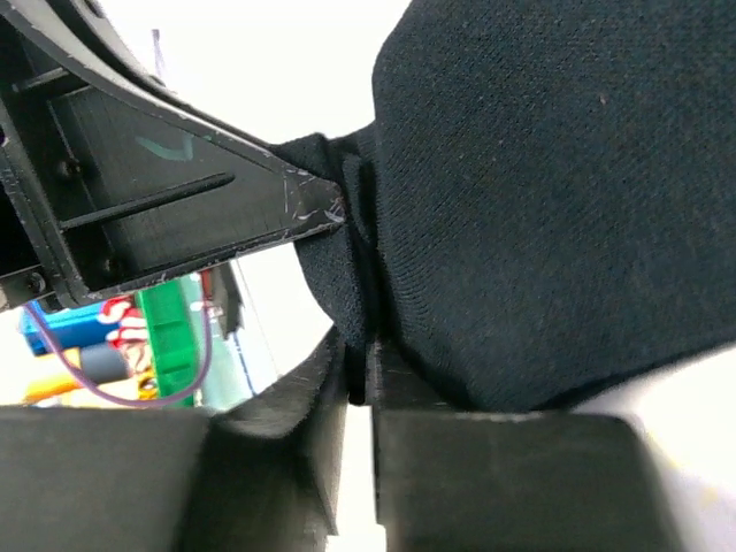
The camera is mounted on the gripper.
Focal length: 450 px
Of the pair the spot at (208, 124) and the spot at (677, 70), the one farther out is the spot at (208, 124).
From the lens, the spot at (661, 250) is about 6.8 cm away.
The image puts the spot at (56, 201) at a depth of 12.5 cm.
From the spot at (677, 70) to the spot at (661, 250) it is 2.5 cm.
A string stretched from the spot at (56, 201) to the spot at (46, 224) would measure 0.7 cm.
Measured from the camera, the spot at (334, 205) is 13.8 cm away.
